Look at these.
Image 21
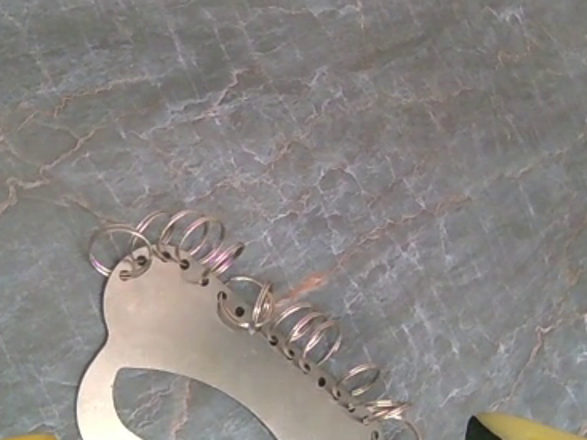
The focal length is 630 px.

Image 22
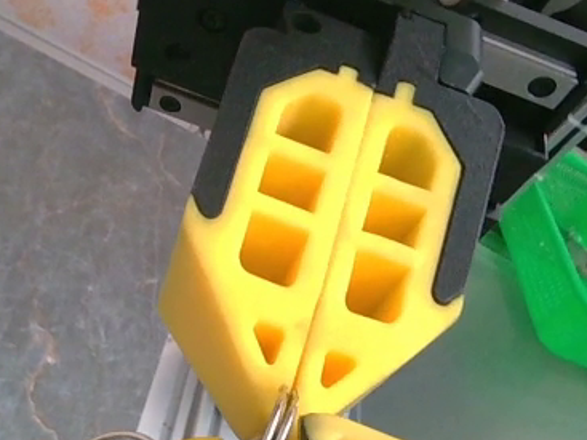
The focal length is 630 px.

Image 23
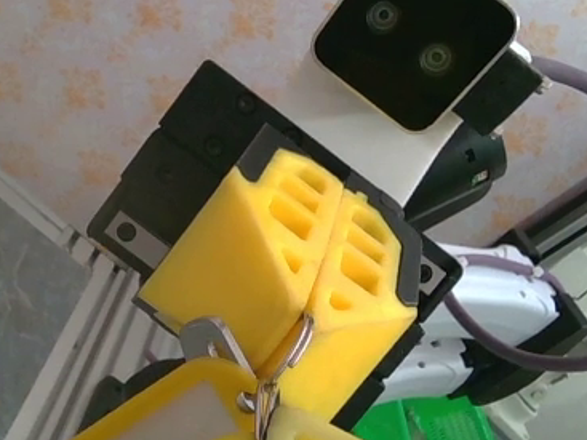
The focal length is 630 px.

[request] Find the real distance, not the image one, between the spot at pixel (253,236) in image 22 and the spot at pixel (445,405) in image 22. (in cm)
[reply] ~56.1 cm
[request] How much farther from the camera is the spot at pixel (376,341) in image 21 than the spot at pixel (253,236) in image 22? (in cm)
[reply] 18.7 cm
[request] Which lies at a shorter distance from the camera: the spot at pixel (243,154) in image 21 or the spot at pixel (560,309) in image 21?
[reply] The spot at pixel (243,154) in image 21
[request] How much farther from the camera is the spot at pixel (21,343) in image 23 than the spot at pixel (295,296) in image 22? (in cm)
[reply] 41.5 cm
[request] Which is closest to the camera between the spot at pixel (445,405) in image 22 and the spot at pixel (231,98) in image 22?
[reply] The spot at pixel (231,98) in image 22
